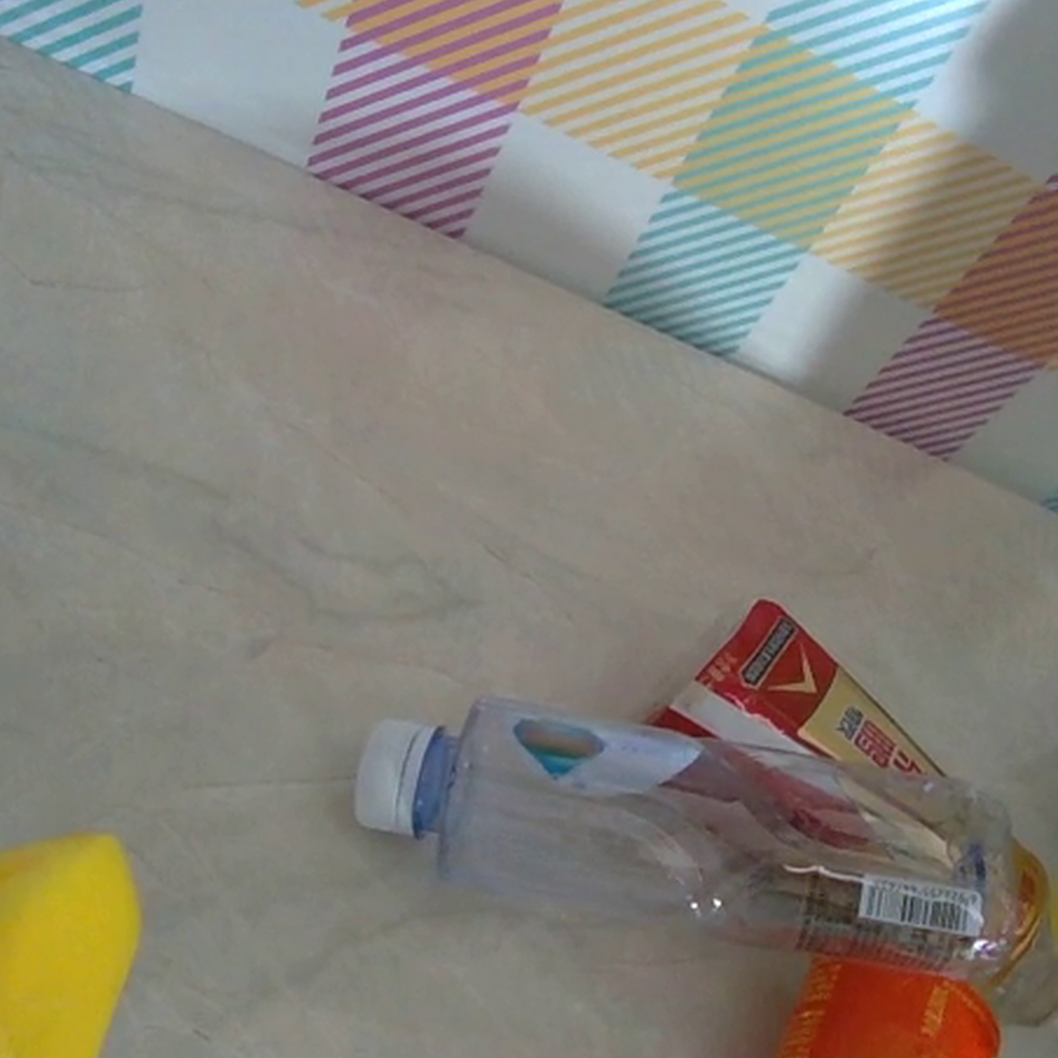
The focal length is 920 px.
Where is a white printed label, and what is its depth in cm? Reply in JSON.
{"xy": [888, 900], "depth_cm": 23.4}
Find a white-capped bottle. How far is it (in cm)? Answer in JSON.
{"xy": [778, 848], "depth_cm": 24.2}
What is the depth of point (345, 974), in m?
0.250
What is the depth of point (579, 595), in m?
0.377
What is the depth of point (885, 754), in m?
0.303
